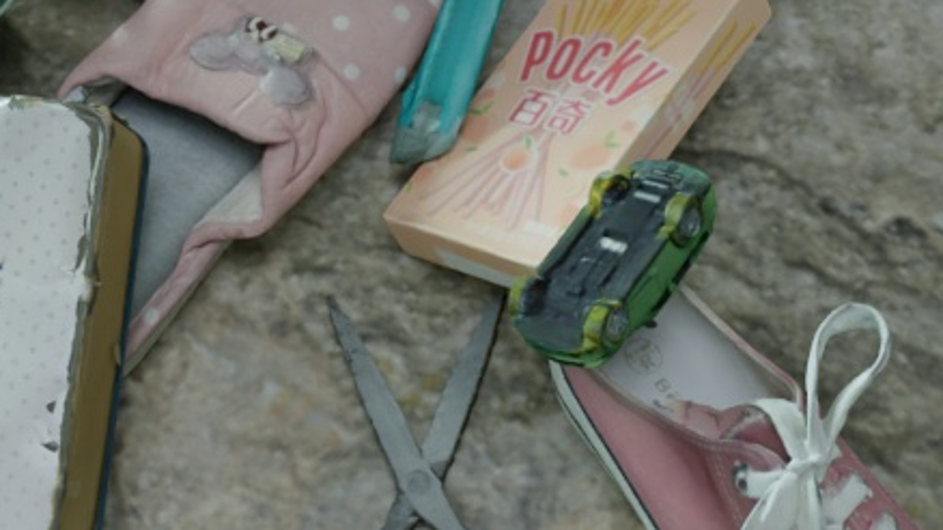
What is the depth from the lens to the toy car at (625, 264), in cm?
71.0
